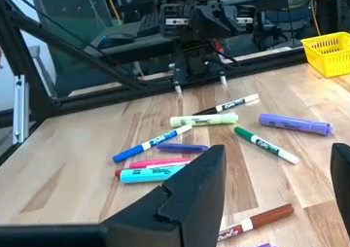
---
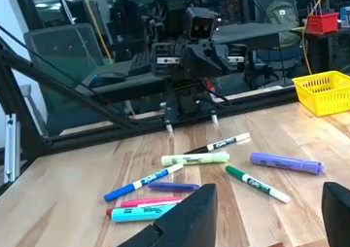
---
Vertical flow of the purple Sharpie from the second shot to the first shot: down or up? up
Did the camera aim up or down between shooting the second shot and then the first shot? down
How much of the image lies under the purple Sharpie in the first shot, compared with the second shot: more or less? more
